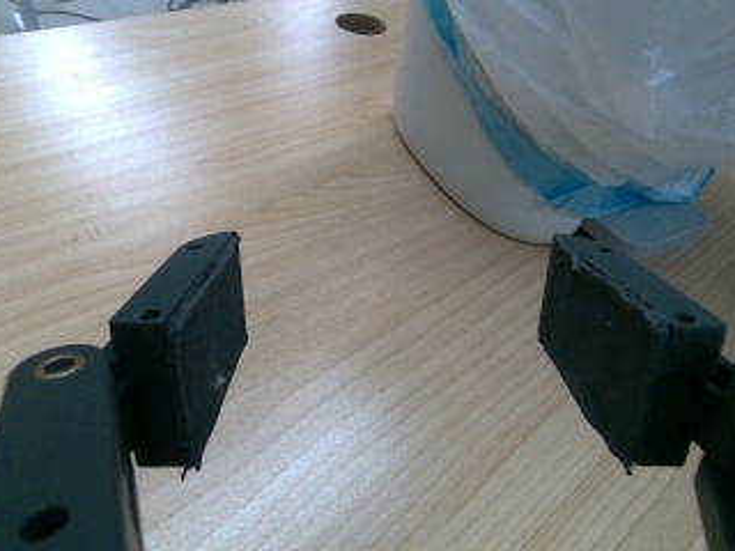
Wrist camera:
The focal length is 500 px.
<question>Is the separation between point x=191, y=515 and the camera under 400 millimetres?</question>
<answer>Yes.</answer>
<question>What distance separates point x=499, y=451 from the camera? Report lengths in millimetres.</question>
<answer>Roughly 205 millimetres.</answer>
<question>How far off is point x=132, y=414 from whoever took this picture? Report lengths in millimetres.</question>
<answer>Around 74 millimetres.</answer>
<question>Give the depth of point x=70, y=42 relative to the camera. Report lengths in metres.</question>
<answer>0.38 metres from the camera.</answer>
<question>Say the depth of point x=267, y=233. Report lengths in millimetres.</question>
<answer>It's 270 millimetres away.</answer>
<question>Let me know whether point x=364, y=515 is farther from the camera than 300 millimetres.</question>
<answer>No.</answer>
